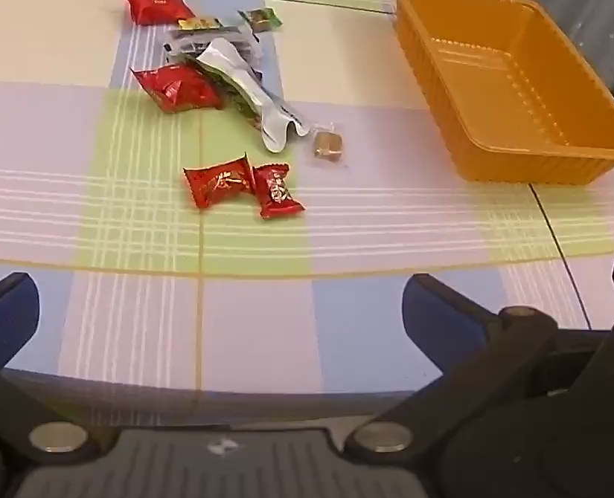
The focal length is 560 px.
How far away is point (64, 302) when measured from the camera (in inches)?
12.06

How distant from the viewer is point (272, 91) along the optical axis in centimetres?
46.7

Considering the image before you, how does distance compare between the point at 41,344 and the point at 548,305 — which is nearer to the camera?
the point at 41,344

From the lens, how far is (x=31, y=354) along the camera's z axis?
0.926 feet

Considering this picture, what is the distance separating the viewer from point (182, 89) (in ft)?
1.314

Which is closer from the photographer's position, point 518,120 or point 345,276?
point 345,276

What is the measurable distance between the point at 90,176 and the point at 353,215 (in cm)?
19.0

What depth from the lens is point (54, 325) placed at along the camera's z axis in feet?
0.971

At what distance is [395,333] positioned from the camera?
35.6 centimetres

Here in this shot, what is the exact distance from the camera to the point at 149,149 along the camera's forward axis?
1.290 ft

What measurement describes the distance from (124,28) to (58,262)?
0.868 ft

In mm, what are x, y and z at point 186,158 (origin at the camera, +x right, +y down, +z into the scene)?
(-88, -66, 397)

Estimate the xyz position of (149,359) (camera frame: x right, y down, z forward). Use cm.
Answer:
(-8.6, 6.5, 30.3)

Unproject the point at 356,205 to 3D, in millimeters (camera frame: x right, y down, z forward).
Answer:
(36, -32, 412)

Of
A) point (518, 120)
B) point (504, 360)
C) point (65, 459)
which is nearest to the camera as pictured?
point (65, 459)

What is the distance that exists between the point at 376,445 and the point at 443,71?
1.375 ft

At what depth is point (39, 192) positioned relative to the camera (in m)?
0.344

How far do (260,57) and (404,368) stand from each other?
29.7cm

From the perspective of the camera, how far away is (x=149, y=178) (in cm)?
37.7

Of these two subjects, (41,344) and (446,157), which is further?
(446,157)

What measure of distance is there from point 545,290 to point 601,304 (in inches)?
2.37

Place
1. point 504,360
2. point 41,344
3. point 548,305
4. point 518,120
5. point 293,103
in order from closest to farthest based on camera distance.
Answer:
point 504,360, point 41,344, point 548,305, point 293,103, point 518,120

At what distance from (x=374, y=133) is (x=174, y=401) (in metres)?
0.282
